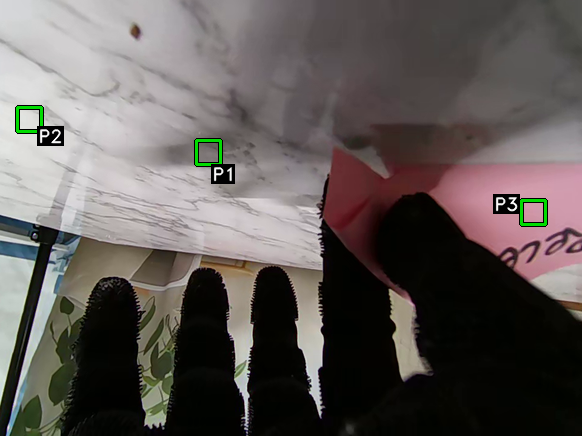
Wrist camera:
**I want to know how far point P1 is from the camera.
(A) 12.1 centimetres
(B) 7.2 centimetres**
A

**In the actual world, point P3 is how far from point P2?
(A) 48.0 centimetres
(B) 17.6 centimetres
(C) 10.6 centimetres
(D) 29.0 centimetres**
B

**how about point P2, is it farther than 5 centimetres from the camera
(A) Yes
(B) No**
A

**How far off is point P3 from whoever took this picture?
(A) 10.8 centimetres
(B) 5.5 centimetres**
A

